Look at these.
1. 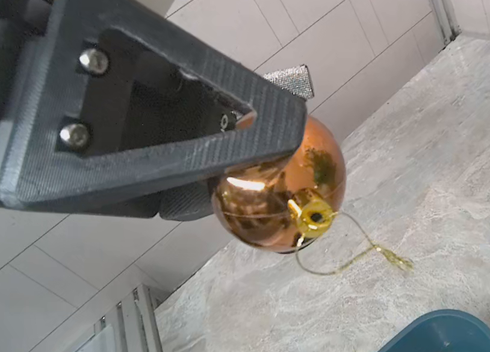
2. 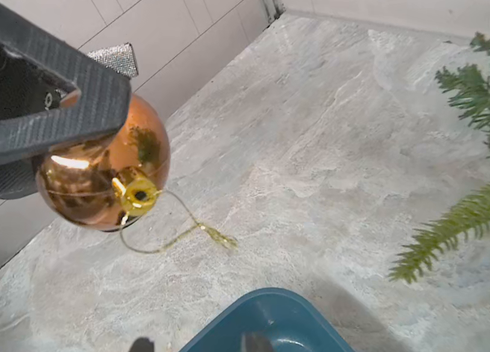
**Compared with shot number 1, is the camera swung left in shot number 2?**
no

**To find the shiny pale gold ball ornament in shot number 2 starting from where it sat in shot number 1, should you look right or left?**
left

